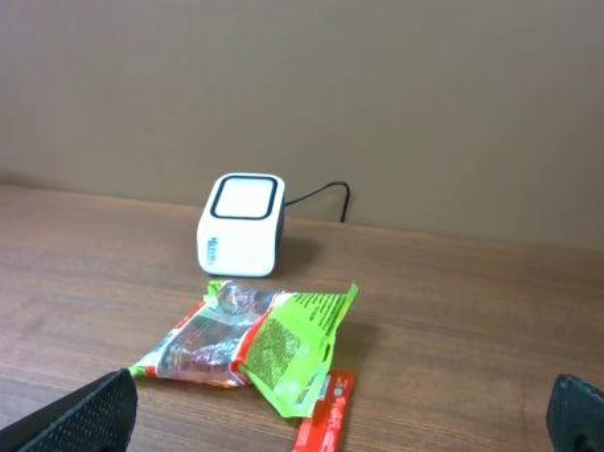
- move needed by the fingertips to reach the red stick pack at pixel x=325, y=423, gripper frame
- Left by 1.3 centimetres, down by 18.1 centimetres, forward by 15.4 centimetres.
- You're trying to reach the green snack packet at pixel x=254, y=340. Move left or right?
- Left.
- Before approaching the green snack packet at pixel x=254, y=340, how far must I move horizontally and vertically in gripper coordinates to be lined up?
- Left by 6.9 centimetres, down by 13.9 centimetres.
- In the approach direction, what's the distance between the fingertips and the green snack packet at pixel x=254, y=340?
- About 19.5 centimetres.
